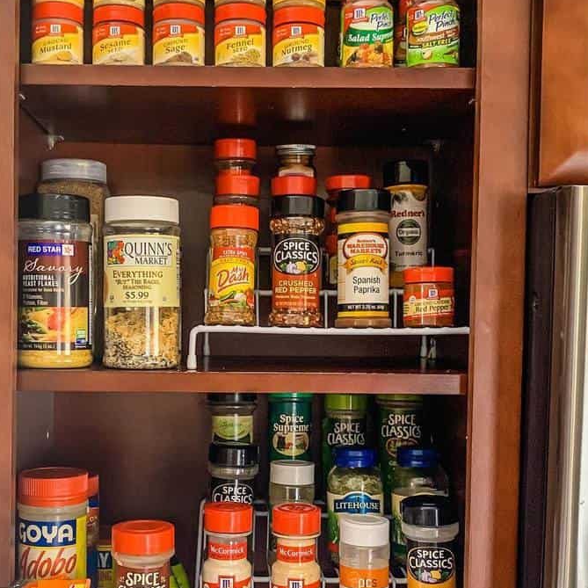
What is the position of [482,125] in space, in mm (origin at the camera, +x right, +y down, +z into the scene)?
(195, -175, 888)

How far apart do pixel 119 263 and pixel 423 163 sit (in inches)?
17.0

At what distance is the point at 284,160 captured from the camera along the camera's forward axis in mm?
1101

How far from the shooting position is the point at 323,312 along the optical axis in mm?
1142

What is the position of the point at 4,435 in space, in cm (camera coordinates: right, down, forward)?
(-30, 15, 83)

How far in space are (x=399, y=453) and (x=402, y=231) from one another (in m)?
0.29

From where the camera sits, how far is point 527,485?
0.85 metres

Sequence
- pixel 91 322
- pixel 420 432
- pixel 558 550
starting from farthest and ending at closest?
pixel 420 432 > pixel 91 322 > pixel 558 550

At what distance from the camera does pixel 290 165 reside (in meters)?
1.10

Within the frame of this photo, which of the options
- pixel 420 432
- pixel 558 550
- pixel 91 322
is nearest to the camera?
pixel 558 550

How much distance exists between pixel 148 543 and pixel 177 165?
1.87ft

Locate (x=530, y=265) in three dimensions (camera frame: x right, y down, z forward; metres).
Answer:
(0.25, -0.03, 0.88)

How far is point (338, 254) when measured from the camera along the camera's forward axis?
1029mm

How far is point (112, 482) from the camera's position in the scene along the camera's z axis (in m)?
1.18

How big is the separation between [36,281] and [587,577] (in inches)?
25.3

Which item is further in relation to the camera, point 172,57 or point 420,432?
point 420,432

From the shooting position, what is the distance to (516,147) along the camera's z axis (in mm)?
886

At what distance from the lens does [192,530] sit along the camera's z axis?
119 cm

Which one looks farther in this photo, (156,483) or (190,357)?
(156,483)

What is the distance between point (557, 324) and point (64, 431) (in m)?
0.71

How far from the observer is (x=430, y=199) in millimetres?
1156

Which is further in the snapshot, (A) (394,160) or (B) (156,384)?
(A) (394,160)

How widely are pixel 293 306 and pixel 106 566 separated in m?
0.42
